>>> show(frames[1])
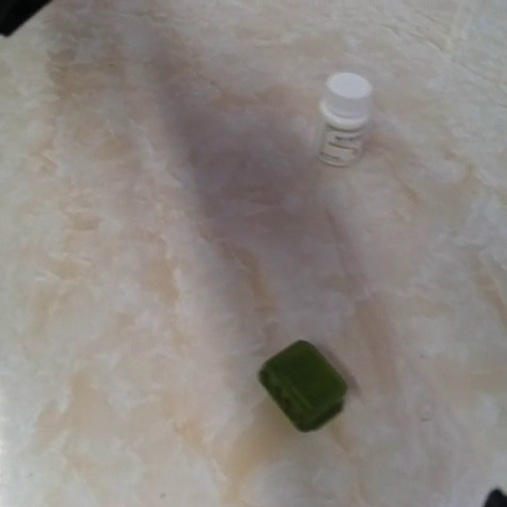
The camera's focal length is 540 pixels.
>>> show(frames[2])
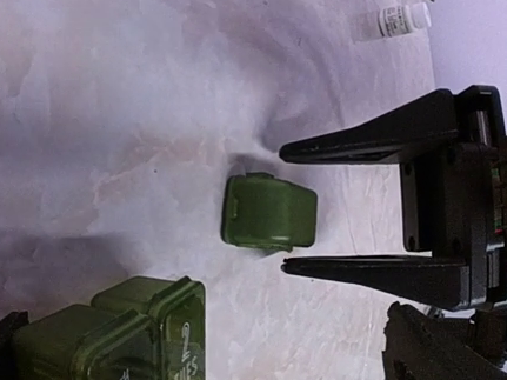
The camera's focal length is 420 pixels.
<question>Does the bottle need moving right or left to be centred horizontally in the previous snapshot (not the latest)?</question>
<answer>left</answer>
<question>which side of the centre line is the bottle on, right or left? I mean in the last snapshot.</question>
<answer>right</answer>
